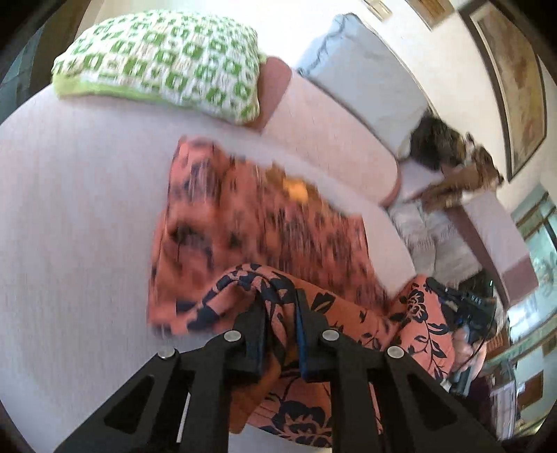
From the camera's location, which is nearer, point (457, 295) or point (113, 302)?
point (113, 302)

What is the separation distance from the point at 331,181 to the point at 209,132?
42.0 cm

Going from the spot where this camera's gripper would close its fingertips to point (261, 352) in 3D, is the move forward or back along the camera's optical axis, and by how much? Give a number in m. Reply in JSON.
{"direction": "back", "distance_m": 0.057}

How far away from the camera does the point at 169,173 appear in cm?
26.9

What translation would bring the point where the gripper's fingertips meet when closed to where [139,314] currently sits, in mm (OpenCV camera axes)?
(-122, 31, 22)

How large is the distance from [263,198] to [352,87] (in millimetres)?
657

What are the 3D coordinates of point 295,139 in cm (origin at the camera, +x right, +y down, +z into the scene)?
(5.5, -31.1, 61.6)

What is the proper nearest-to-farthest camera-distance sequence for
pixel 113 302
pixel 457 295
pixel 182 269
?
pixel 113 302
pixel 182 269
pixel 457 295

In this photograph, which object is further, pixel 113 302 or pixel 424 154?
pixel 424 154

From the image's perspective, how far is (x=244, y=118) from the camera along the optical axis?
450 mm

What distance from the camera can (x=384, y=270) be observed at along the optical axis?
517mm

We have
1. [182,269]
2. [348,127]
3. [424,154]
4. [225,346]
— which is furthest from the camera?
[424,154]

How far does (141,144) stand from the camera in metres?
0.263

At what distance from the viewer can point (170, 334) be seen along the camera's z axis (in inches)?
6.27

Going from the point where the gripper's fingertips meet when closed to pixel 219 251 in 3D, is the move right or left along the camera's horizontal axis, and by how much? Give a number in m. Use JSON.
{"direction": "left", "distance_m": 0.061}

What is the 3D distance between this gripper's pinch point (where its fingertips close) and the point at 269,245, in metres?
0.150

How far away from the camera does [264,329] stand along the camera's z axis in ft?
0.283

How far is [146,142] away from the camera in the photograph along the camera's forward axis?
0.890ft

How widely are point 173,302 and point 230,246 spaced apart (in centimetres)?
8.7

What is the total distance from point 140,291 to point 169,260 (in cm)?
4.3

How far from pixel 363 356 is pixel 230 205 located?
0.763 feet

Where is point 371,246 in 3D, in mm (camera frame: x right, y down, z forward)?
(257, 21, 548)

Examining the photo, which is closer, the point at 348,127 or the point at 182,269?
the point at 182,269

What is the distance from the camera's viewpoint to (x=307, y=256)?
32.0cm

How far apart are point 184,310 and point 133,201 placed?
145 mm

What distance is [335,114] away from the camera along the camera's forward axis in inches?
24.61

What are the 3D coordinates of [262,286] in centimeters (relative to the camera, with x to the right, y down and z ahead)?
(-0.8, 2.4, 10.9)
